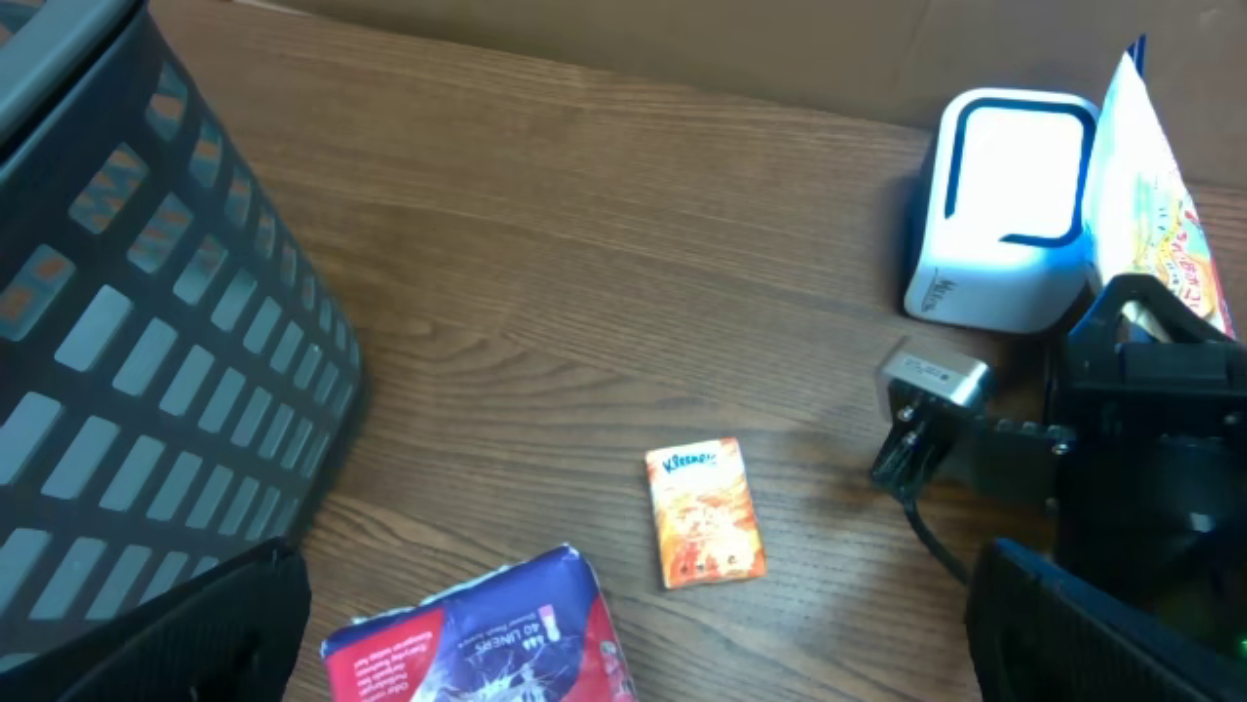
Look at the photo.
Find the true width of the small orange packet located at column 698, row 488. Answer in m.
Approximately 0.053 meters.
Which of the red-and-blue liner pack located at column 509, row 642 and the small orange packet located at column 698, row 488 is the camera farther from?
The small orange packet is the more distant one.
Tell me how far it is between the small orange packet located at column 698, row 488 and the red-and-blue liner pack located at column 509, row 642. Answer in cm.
approx 12.2 centimeters
